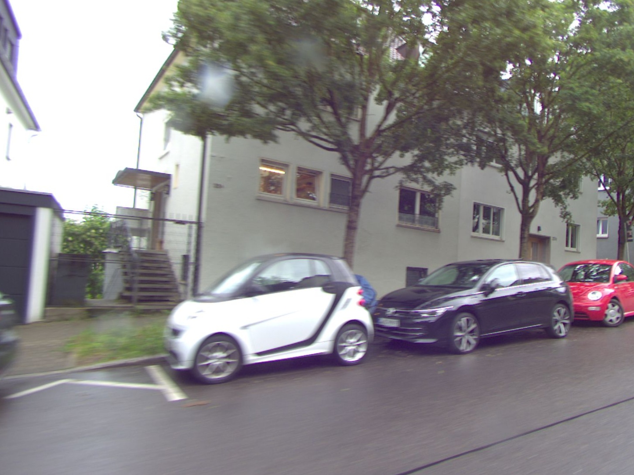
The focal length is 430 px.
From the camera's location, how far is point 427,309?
21.8ft

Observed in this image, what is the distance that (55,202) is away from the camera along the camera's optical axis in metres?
10.9

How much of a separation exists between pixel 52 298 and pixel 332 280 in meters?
7.09

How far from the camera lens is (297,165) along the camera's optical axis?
1279 centimetres

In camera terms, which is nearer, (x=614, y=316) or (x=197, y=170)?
(x=614, y=316)

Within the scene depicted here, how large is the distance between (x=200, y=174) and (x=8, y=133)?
10.9 metres

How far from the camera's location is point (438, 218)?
1579 cm

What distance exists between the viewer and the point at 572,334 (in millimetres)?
7852

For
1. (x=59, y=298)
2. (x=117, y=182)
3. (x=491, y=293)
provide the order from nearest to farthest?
1. (x=491, y=293)
2. (x=59, y=298)
3. (x=117, y=182)

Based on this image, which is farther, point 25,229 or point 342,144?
point 25,229

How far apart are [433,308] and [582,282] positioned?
5.08 m

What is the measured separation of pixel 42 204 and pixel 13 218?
62cm

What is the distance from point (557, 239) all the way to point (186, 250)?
682 inches

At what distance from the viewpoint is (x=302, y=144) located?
42.0 feet

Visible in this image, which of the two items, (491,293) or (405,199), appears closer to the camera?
(491,293)

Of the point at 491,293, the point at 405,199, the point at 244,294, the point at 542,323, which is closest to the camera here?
the point at 244,294

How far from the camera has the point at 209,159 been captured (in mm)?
11246

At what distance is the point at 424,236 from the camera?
15.4 metres

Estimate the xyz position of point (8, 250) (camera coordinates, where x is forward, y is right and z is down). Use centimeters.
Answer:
(938, -644, 25)

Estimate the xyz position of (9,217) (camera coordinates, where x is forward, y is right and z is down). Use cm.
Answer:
(941, -643, -41)

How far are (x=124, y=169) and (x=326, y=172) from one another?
20.8 ft

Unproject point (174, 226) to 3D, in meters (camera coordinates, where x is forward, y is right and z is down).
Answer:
(13.44, -4.33, -0.32)

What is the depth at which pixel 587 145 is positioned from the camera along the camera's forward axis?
11.8 meters
